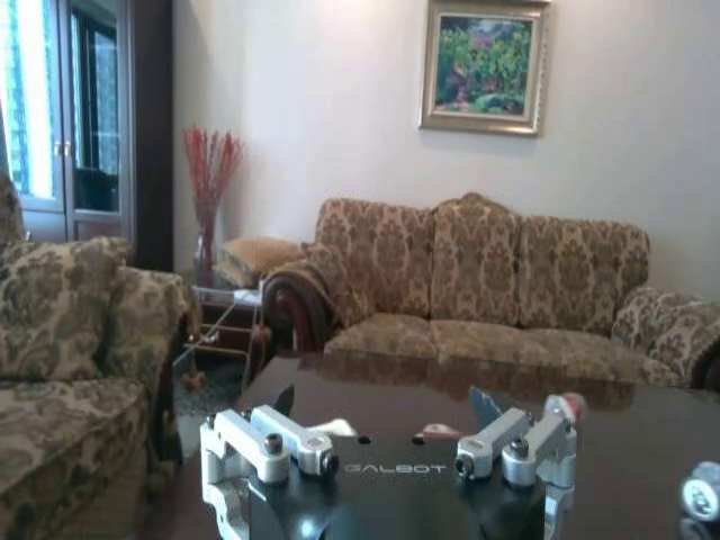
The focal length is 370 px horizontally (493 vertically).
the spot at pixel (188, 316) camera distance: 1.37 metres
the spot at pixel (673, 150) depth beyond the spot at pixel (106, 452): 1.42 metres
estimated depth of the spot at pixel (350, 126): 2.61 metres
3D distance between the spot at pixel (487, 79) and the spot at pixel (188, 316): 2.18 metres
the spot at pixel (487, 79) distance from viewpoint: 2.49 metres
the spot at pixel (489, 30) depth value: 2.45 metres
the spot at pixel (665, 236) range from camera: 2.46 metres
